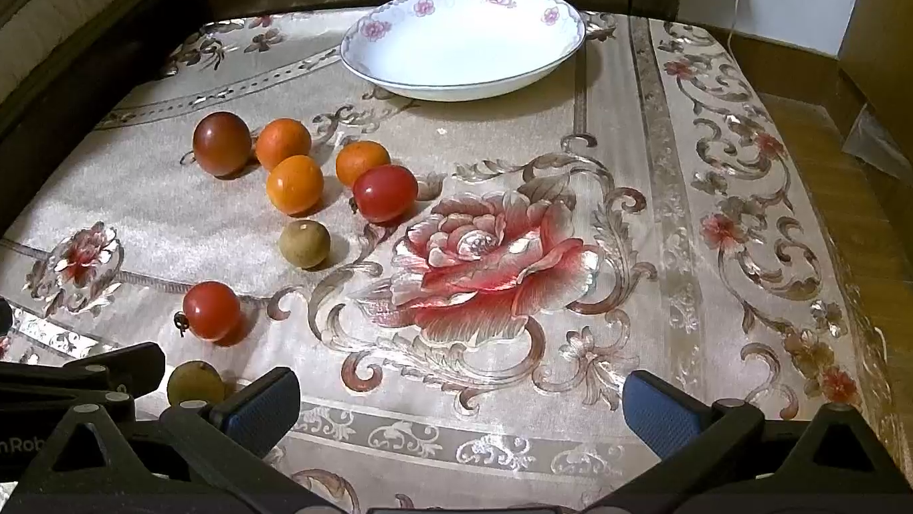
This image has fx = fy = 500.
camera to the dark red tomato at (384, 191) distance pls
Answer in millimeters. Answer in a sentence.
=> The dark red tomato at (384, 191) is at a depth of 246 millimeters.
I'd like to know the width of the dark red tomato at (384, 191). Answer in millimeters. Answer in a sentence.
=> The dark red tomato at (384, 191) has a width of 33 millimeters.
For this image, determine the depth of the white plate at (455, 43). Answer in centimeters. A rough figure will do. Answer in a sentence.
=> The distance from the camera to the white plate at (455, 43) is 37 centimeters.
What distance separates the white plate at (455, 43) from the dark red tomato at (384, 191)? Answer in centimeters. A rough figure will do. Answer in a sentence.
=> The 3D distance between the white plate at (455, 43) and the dark red tomato at (384, 191) comes to 19 centimeters.
